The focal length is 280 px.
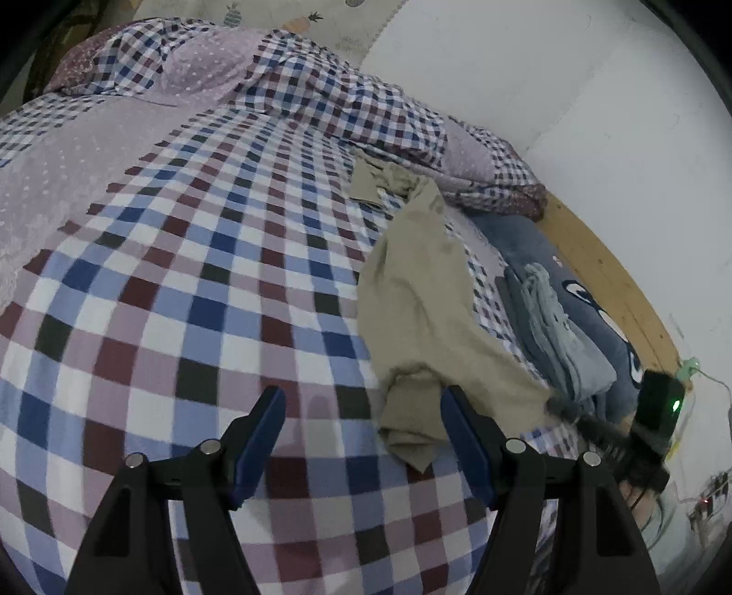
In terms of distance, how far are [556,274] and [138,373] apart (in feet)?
3.603

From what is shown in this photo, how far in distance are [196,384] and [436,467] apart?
0.578ft

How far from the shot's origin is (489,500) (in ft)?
0.203

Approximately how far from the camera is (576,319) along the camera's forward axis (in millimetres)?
686

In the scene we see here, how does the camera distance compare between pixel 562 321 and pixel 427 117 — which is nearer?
pixel 562 321

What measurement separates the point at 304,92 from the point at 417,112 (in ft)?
1.243

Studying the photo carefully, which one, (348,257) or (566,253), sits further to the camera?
(566,253)

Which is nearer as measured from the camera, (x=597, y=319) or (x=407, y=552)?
(x=407, y=552)

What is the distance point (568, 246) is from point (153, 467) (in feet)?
4.724

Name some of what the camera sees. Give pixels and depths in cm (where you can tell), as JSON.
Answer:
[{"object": "crumpled checked quilt", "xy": [320, 92], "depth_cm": 55.8}, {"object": "beige garment", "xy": [426, 293]}, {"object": "checked bedsheet", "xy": [183, 275], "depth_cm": 17.6}]

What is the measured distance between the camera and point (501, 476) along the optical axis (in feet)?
0.213

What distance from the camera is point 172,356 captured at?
0.435ft

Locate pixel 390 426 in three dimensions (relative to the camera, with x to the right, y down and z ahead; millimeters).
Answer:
(20, 71, 176)

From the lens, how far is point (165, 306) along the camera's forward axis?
5.79 inches

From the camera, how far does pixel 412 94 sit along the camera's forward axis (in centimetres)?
96.7

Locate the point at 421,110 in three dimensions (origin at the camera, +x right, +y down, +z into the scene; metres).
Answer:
(0.202, -0.687, 0.731)

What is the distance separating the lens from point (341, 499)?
14.1 cm

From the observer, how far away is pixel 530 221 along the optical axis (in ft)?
3.434
